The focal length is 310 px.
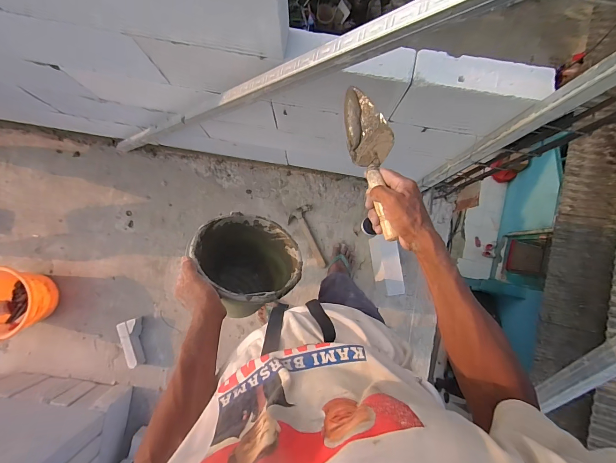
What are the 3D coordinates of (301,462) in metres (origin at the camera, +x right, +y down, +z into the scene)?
(-0.005, 0.176, 0.236)

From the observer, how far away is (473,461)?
0.673ft

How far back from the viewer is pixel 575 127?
75.8 cm

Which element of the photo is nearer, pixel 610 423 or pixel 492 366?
pixel 492 366

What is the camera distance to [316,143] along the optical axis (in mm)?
1159

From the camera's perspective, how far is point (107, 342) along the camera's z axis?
54.09 inches

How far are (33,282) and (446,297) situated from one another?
1.53m

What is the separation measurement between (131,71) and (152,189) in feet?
1.96

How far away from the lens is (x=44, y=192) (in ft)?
4.53

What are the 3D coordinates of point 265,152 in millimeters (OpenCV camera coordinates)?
(-175, -324, 1267)

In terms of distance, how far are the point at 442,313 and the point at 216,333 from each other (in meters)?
0.38

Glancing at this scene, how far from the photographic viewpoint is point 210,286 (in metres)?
0.59

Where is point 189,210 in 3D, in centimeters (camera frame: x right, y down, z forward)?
(-55.0, -9.9, 144.3)

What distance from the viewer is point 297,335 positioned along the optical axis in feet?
1.51

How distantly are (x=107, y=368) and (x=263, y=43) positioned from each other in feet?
4.86

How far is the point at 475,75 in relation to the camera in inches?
25.68

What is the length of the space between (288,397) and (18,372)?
1.67 meters

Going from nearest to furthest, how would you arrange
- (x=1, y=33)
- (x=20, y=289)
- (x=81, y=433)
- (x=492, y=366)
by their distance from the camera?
(x=492, y=366) < (x=1, y=33) < (x=81, y=433) < (x=20, y=289)

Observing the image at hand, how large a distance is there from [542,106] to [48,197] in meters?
1.80

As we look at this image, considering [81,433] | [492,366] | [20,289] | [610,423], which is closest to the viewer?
[492,366]

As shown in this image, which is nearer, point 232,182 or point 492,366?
point 492,366

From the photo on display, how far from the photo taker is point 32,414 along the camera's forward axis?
42.95 inches

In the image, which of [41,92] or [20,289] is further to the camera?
[20,289]
